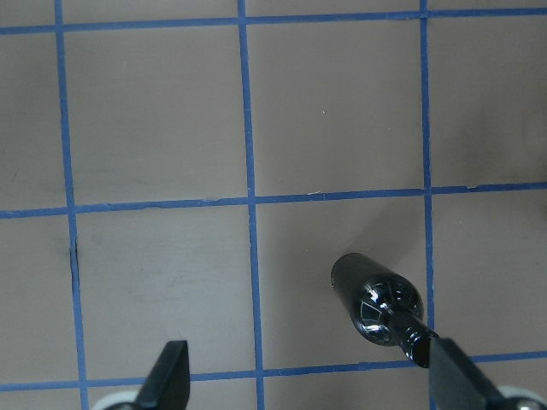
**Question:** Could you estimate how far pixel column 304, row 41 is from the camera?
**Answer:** Pixel column 304, row 41 has a depth from the camera of 52.8cm.

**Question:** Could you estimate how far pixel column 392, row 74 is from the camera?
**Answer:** Pixel column 392, row 74 has a depth from the camera of 53.3cm.

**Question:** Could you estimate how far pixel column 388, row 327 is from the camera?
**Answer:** Pixel column 388, row 327 has a depth from the camera of 34.7cm.

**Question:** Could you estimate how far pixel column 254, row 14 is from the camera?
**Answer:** Pixel column 254, row 14 has a depth from the camera of 52.4cm.

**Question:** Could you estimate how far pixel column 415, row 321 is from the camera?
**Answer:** Pixel column 415, row 321 has a depth from the camera of 32.2cm.

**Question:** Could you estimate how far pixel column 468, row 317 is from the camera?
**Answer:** Pixel column 468, row 317 has a depth from the camera of 54.9cm.

